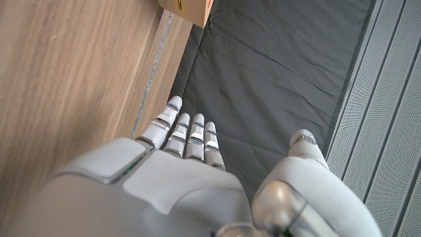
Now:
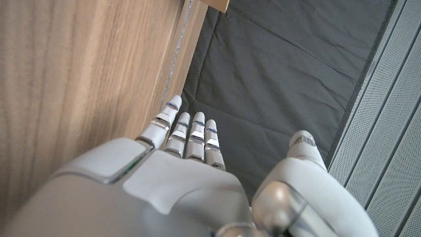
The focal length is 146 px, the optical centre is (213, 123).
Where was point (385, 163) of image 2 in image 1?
[369, 178]
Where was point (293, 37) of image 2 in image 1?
[276, 57]
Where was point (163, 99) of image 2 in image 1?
[138, 116]
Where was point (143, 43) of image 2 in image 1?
[101, 55]
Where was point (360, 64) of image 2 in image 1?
[340, 83]
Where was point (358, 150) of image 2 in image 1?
[343, 165]
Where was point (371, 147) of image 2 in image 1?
[356, 162]
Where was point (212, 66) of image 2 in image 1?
[197, 82]
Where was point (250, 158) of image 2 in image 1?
[238, 177]
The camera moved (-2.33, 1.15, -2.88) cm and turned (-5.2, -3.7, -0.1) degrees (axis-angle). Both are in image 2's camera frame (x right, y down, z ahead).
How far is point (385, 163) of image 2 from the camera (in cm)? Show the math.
Match in image 1: (369, 178)
Lens distortion: small, but non-square pixels can throw off triangulation
Estimated depth ≈ 114.1 cm
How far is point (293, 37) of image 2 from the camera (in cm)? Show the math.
Match in image 1: (276, 57)
Lens distortion: small, but non-square pixels can throw off triangulation
Estimated depth ≈ 67.1 cm
